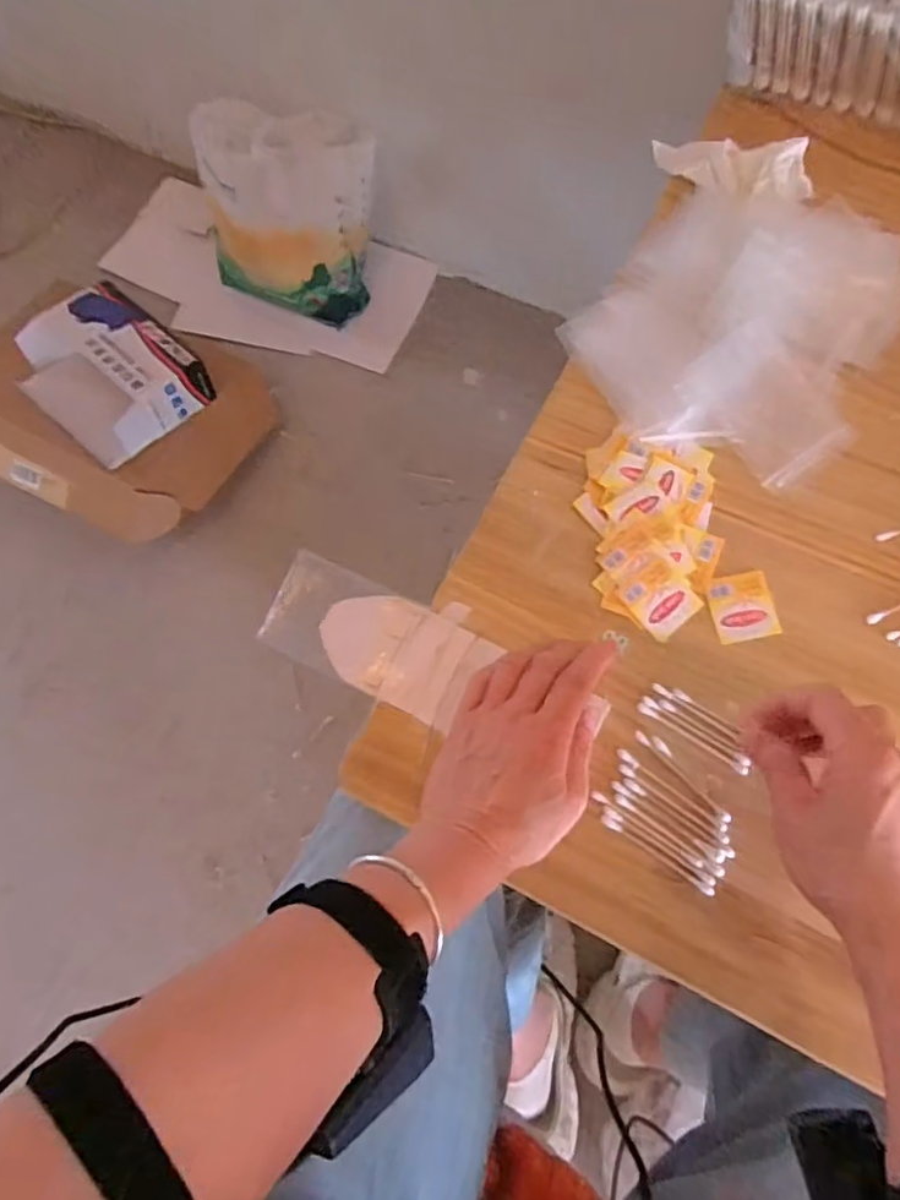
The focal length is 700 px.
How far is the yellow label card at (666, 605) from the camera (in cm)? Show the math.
Edges: (632, 621), (690, 583)
True span ≈ 4.6 cm
Apparent span = √((690 − 632)² + (621 − 583)²) = 69 px
Distance = focal length × true span ÷ apparent span = 700 × 4.6 ÷ 69 = 46.7 cm
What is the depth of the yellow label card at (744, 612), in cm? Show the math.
Edges: (734, 574), (750, 641)
True span ≈ 4.5 cm
Apparent span = √((750 − 734)² + (641 − 574)²) = 69 px
Distance = focal length × true span ÷ apparent span = 700 × 4.5 ÷ 69 = 45.7 cm
